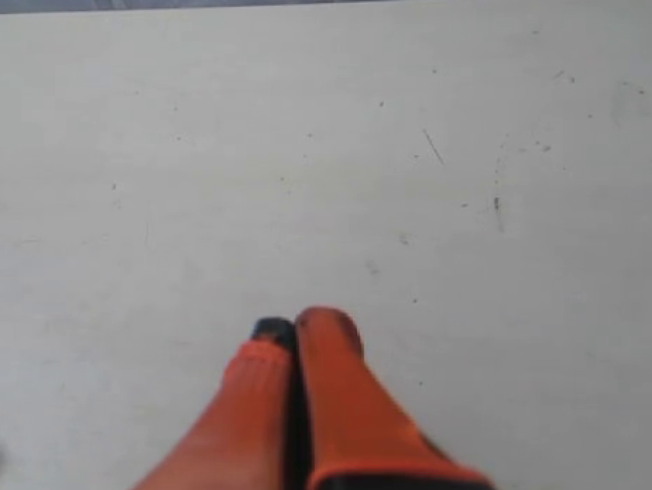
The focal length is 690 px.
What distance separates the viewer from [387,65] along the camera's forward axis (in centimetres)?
48.5

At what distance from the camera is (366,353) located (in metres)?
0.386

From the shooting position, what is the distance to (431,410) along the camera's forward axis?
14.42 inches

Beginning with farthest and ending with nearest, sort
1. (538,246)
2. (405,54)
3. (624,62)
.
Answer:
(405,54), (624,62), (538,246)

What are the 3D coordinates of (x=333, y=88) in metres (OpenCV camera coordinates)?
(0.006, -0.110, 0.483)

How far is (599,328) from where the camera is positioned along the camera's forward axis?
1.221 ft

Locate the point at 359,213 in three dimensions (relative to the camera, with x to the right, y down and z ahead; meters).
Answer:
(0.020, -0.019, 0.429)

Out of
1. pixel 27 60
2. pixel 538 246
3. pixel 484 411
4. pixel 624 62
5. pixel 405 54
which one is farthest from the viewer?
pixel 27 60

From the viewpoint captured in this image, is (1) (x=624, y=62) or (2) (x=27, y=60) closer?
(1) (x=624, y=62)

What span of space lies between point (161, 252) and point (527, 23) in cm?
29.4

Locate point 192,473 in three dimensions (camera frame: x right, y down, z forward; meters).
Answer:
(-0.014, 0.024, 0.074)

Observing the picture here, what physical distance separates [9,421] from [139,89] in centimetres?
25.0

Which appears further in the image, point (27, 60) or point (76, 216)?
point (27, 60)

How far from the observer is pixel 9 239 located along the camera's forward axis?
46.6 centimetres

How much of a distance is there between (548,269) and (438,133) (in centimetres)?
11.3

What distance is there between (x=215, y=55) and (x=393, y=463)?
0.484 meters

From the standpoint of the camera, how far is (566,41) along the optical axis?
18.38 inches

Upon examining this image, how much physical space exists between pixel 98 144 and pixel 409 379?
28.0cm

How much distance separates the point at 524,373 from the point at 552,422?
26 mm

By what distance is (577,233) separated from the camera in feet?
1.310

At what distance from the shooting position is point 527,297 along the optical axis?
38.6 cm

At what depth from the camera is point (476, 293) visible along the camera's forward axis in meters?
0.392

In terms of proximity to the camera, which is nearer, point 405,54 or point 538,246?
point 538,246
